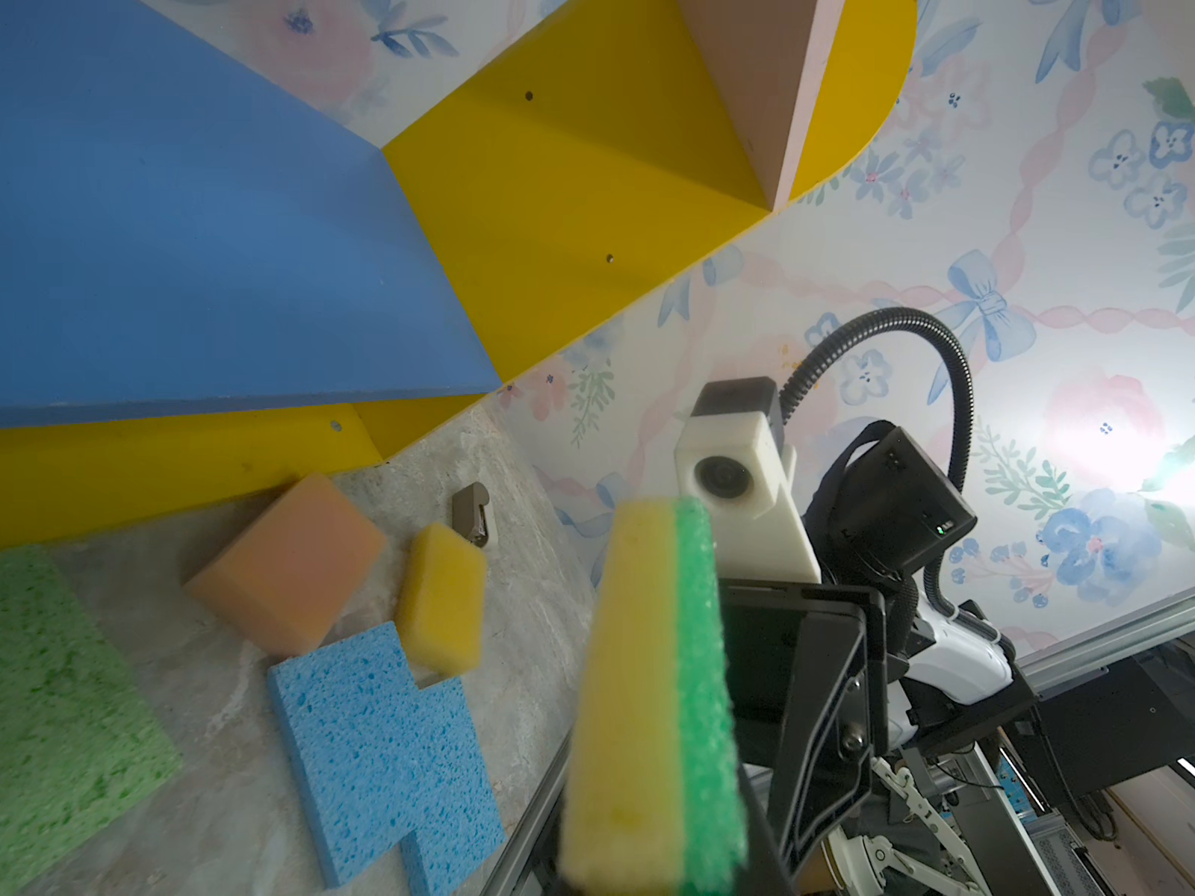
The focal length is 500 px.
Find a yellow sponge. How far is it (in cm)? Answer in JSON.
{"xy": [442, 598], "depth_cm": 41.6}
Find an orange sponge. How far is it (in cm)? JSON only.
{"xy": [291, 566], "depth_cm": 30.9}
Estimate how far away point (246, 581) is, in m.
0.283
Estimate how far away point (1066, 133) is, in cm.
62.8
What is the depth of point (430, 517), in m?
0.488
